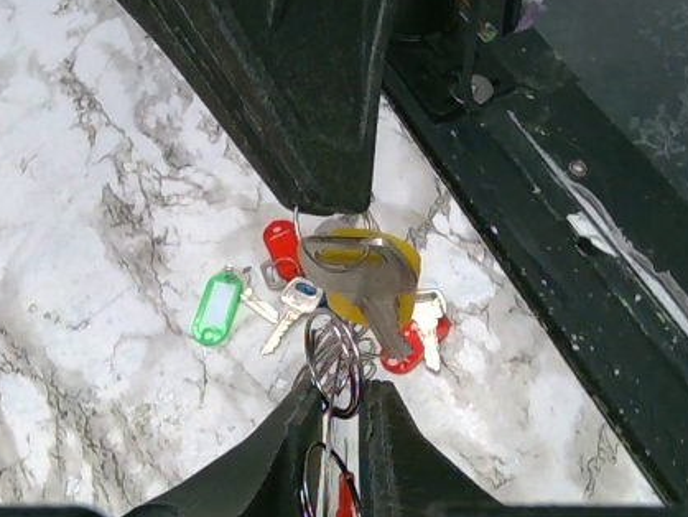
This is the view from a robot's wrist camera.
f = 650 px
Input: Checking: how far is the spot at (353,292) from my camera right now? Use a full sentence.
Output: The distance from the camera to the spot at (353,292) is 145 mm.
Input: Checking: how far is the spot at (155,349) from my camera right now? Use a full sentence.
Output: The distance from the camera to the spot at (155,349) is 383 mm.
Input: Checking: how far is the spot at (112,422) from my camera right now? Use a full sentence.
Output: The distance from the camera to the spot at (112,422) is 359 mm.
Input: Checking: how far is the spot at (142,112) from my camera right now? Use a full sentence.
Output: The distance from the camera to the spot at (142,112) is 494 mm.
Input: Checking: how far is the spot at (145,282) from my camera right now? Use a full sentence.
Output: The distance from the camera to the spot at (145,282) is 410 mm.
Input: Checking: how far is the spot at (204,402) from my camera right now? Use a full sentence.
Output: The distance from the camera to the spot at (204,402) is 361 mm.
